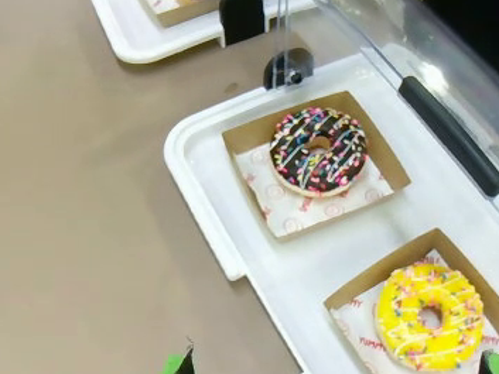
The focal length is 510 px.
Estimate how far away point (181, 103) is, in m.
0.54
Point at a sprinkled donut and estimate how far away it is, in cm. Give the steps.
Pixel: (318, 146)
Opposite edges: (270, 152), (366, 152)
Size in the image = 366 - 270 = 96 px
True size ≈ 9.0 cm
Depth = focal length × true size / size in the image = 510 × 9.0 / 96 = 47.8 cm
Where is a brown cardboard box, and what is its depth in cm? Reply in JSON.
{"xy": [454, 256], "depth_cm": 44.4}
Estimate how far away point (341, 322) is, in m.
0.43
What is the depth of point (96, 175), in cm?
49.2
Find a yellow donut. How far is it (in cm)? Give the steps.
Pixel: (421, 287)
Opposite edges: (376, 317), (482, 317)
Size in the image = 482 - 376 = 106 px
True size ≈ 8.9 cm
Depth = focal length × true size / size in the image = 510 × 8.9 / 106 = 42.8 cm
